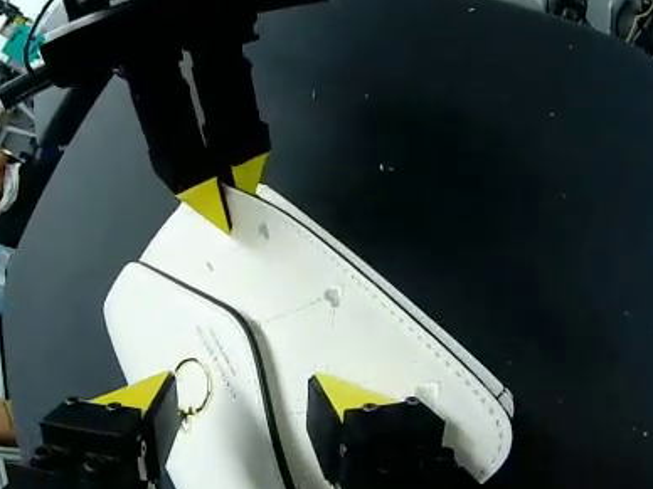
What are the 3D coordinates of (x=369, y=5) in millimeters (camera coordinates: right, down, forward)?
(46, -191, 242)

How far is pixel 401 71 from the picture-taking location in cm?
20.8

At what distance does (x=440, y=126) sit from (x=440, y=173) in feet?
0.097

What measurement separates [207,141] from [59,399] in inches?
13.20

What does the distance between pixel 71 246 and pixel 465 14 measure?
47.7cm

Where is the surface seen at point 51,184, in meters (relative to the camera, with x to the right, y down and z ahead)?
(-0.494, -0.118, 0.503)

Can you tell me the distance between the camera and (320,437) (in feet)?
0.310

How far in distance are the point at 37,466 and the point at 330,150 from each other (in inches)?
8.19

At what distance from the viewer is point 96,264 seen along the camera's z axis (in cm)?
31.1

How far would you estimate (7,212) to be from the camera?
104.4 cm

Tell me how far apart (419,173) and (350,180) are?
0.132 ft

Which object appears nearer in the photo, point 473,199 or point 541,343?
point 541,343

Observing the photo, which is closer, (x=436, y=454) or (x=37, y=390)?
(x=436, y=454)

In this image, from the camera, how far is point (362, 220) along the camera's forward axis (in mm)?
188

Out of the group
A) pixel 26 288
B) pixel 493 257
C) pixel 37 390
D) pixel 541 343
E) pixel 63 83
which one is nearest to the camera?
pixel 63 83

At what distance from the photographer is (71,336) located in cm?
29.6

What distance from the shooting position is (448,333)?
149mm

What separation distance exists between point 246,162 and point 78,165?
0.448m

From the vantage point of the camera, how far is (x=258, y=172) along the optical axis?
16.7cm

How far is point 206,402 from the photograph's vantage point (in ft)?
0.461

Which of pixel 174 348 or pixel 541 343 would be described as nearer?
pixel 541 343

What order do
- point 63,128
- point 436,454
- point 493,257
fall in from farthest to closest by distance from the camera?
1. point 63,128
2. point 493,257
3. point 436,454

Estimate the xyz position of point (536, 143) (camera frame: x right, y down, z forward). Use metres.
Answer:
(0.110, -0.050, 0.155)
